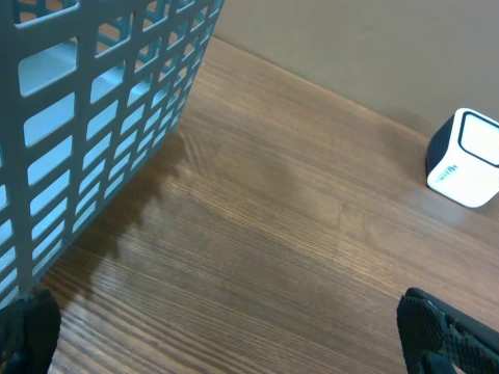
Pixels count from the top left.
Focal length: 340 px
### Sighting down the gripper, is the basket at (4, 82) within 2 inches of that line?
nope

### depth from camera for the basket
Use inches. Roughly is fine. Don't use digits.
four inches

